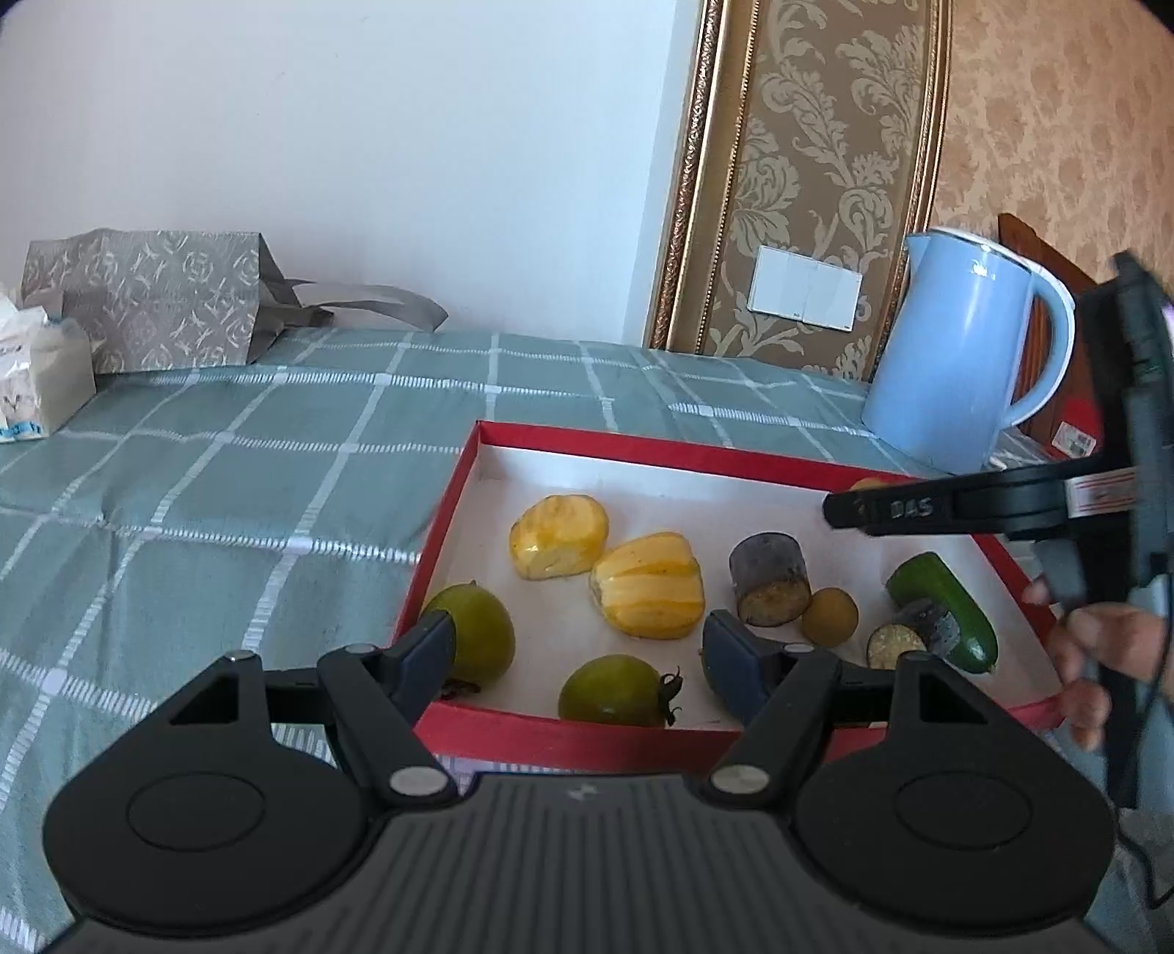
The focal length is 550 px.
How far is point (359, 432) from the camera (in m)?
0.341
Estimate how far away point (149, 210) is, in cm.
53.4
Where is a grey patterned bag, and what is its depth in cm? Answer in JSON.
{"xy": [156, 299], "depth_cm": 35.1}
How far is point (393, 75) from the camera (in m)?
0.528
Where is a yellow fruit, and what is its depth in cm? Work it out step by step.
Location: (560, 534)
Edges: (509, 543), (608, 528)
Apparent span = sqrt((608 - 509)**2 + (543 - 528)**2) = 100 px
Real span ~ 4.4 cm
Depth = focal length * real span / apparent span = 550 * 4.4 / 100 = 24.2 cm
